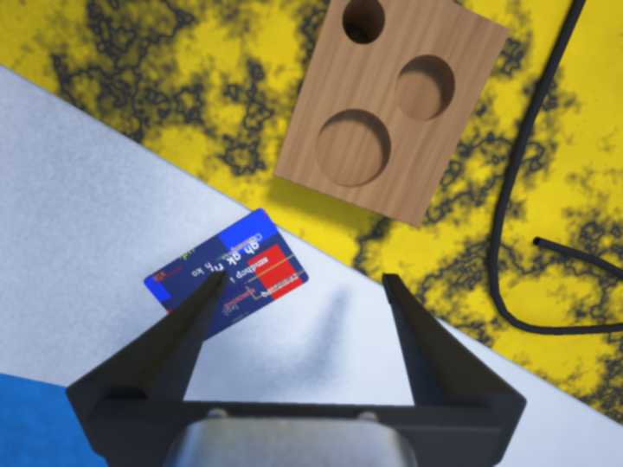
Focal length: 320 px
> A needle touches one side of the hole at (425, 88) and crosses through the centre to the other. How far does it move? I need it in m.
0.03 metres.
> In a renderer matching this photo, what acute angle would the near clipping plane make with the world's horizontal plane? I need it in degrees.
16 degrees.
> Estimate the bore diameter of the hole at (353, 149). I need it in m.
0.04 metres.
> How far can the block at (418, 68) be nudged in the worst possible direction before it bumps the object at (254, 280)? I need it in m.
0.02 metres.
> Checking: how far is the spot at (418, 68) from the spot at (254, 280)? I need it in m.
0.14 metres.
